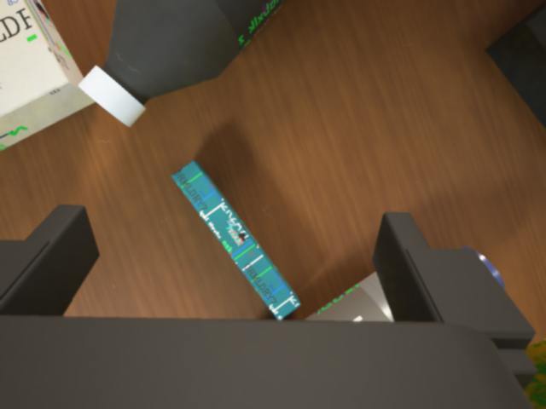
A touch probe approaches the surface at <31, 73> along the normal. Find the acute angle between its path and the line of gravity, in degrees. 0°
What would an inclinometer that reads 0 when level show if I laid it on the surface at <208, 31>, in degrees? 46°
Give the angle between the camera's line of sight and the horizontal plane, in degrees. 86°
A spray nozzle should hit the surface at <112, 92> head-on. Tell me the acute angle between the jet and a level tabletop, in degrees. 71°
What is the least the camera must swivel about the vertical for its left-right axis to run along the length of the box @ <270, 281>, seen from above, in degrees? 54°
